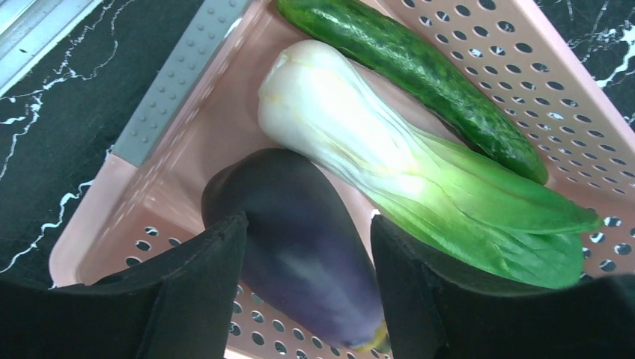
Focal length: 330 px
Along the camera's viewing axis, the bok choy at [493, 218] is 0.18 m out.
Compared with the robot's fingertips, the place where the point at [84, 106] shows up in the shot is higher.
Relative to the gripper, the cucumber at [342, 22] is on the right.
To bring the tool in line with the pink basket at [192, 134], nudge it left.
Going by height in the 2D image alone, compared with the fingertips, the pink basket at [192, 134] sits higher.
